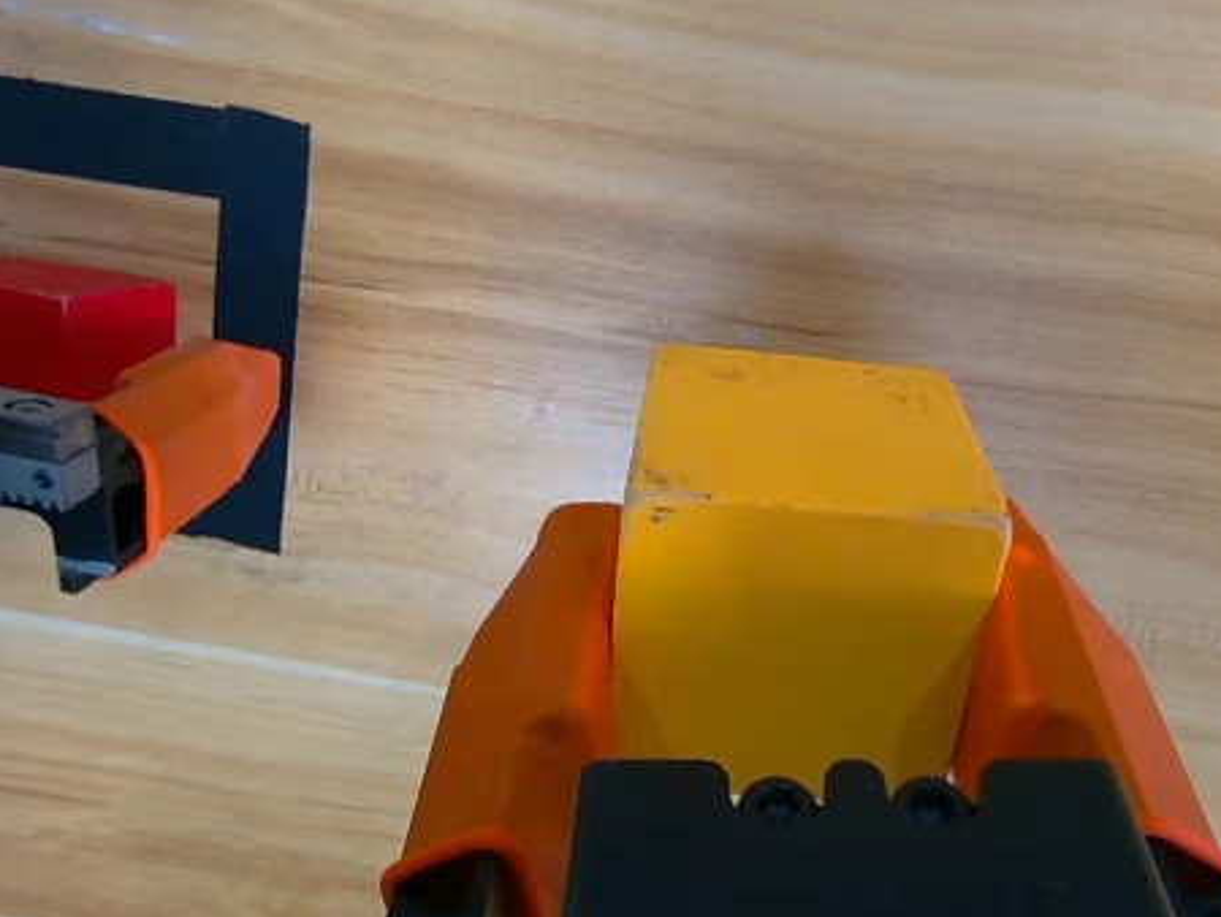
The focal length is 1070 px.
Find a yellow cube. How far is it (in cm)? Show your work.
Location: (815, 543)
Opposite edges: (618, 556), (994, 593)
Span in pixels = √((994 - 618)² + (593 - 556)²) = 378 px
Physical span ≈ 4.3 cm
Distance from the camera = focal length · physical span / span in pixels = 1070 · 4.3 / 378 = 12.2 cm
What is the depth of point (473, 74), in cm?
23.1
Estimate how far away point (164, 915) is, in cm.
28.6
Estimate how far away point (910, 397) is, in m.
0.143
